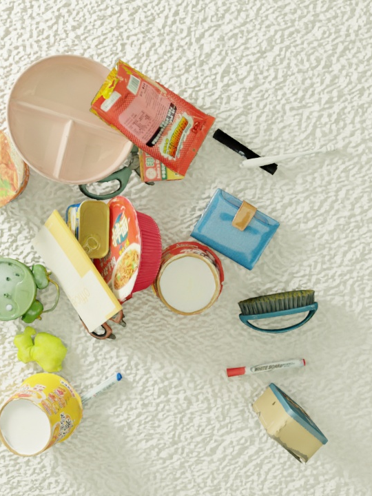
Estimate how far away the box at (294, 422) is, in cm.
109.9
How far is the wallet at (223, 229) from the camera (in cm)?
115.5
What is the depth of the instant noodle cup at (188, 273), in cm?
113.0
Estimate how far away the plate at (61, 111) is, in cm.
109.8
